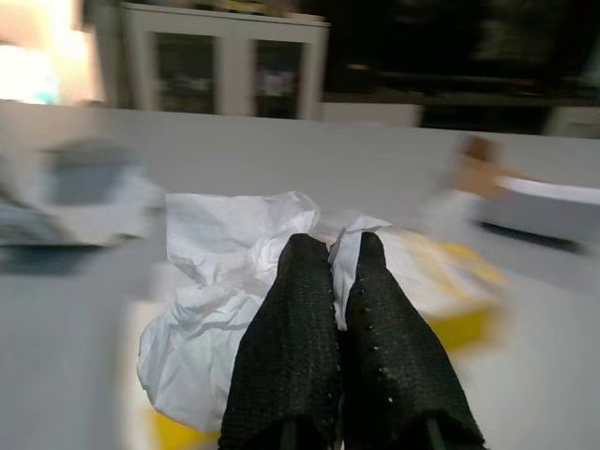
**What's the range from the camera to the point at [302, 246]?**
About 3.4 inches

**Along the optical axis, what's the offset from the point at [106, 389] to the point at [61, 261]?**
About 3.4 inches

**Which one's nearer, the point at [530, 245] or the point at [99, 243]?**
The point at [99, 243]

**What depth does the camera see the point at [445, 283] at?**
About 7.4 inches

**How far is the point at [302, 246] from the point at [99, 243]?**
About 10.0 inches

**The point at [325, 276] is how far from the camera?**
About 3.0 inches

**Between the point at [530, 245] and the point at [106, 389], how far is it?**
About 14.3 inches

